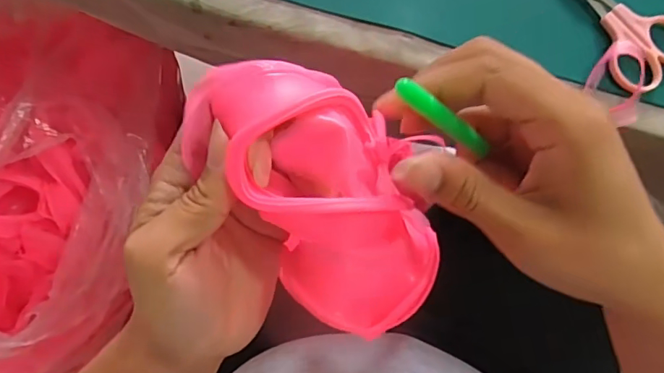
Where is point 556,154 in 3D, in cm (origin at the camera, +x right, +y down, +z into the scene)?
(8.6, -1.2, 19.1)

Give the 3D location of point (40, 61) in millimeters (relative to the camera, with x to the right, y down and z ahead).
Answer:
(-317, -135, 541)

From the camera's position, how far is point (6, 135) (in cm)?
47.6

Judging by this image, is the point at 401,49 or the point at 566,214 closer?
the point at 566,214

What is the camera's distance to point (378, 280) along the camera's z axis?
8.72 inches

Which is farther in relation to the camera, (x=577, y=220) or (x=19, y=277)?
(x=19, y=277)

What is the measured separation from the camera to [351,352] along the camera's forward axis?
0.361 metres

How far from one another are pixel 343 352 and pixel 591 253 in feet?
0.694

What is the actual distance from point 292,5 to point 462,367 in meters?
0.286

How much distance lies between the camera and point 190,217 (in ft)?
0.626

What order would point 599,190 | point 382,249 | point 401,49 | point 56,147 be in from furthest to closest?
point 56,147 > point 401,49 > point 382,249 > point 599,190

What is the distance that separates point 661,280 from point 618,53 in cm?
17.9

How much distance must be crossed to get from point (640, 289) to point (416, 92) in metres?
0.120

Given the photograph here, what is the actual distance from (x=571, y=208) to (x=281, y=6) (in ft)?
0.741

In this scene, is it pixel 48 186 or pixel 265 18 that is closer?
pixel 265 18

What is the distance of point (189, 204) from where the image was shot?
0.192 metres

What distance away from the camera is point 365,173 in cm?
20.6

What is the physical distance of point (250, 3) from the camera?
33.0cm

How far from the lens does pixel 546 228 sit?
19.5cm

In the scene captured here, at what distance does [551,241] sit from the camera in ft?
0.643

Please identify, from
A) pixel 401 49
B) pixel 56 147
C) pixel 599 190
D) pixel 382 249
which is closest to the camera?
pixel 599 190

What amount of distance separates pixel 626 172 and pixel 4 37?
61.8cm

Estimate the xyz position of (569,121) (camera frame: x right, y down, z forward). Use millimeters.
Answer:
(88, -24, 184)
